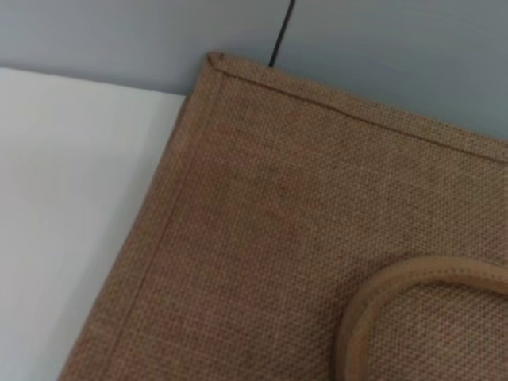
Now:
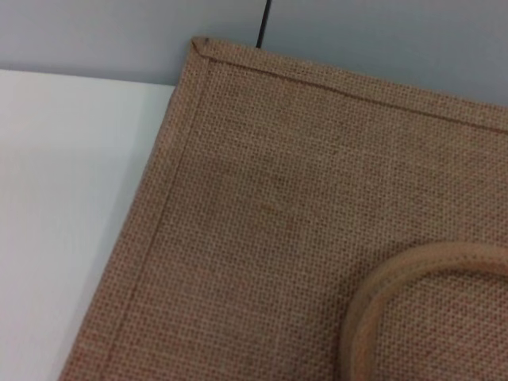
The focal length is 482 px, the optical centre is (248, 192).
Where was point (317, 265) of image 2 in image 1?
[316, 270]
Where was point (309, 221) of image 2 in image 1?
[309, 229]
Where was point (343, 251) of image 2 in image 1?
[339, 258]
